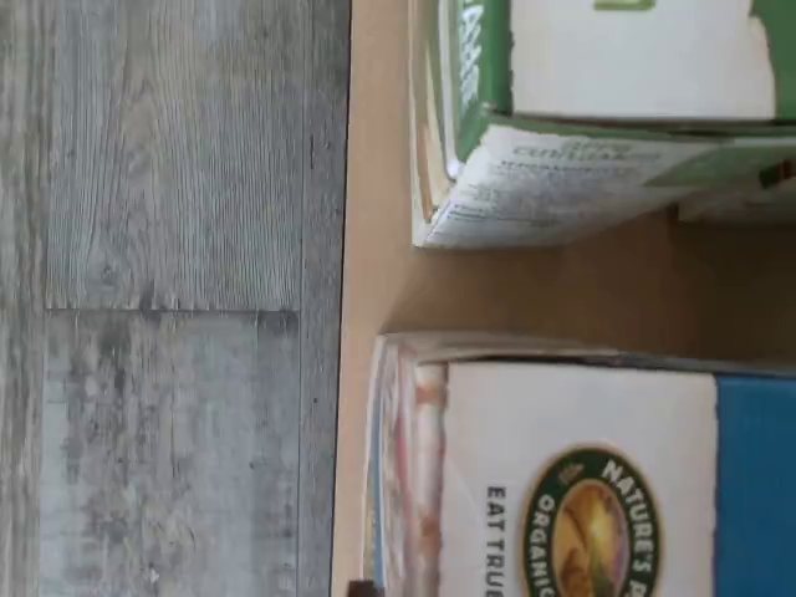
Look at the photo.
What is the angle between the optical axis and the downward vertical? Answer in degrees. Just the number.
2
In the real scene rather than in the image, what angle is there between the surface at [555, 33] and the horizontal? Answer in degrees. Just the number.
3
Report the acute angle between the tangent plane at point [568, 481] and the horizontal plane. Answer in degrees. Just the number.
3
